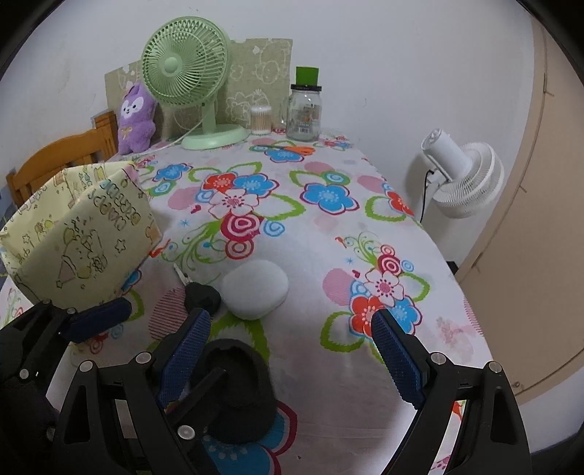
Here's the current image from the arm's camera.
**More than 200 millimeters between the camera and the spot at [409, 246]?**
Yes.

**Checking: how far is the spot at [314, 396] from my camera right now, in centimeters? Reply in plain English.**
From where the picture was taken, the spot at [314, 396] is about 12.5 centimeters away.

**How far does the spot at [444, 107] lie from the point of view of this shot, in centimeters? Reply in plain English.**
The spot at [444, 107] sits 51.3 centimeters from the camera.

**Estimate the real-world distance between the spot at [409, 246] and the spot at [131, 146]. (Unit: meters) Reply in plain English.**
Measured point to point, the spot at [409, 246] and the spot at [131, 146] are 0.680 meters apart.

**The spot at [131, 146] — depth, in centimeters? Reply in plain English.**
Measured from the camera, the spot at [131, 146] is 45.9 centimeters away.

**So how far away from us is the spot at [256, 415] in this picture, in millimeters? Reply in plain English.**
Relative to the camera, the spot at [256, 415] sits at a depth of 103 millimeters.

